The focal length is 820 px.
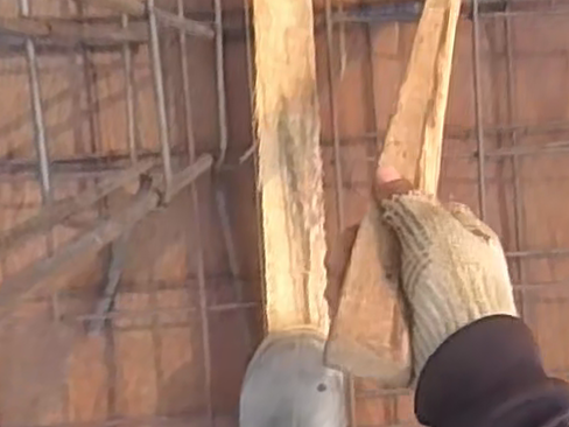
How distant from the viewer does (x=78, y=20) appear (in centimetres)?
96.9

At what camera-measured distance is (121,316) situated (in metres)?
1.030

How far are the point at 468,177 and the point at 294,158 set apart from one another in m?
0.215

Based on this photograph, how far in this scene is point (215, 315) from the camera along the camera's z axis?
1005 millimetres

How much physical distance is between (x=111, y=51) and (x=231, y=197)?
211mm

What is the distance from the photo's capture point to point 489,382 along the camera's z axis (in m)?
0.387

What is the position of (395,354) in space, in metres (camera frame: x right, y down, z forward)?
(0.059, 0.072, 0.430)

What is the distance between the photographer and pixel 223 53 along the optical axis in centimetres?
93.5

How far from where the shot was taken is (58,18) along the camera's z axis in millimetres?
972

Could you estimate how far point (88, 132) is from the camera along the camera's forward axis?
0.996 metres

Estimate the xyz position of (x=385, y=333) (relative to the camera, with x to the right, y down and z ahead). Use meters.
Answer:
(0.053, 0.061, 0.430)

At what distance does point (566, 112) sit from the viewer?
37.21 inches

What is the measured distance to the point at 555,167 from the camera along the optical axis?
95.8cm

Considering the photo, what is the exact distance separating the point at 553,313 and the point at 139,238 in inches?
19.40

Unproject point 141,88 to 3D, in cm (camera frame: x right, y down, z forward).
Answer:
(-15.6, -14.4, 97.3)
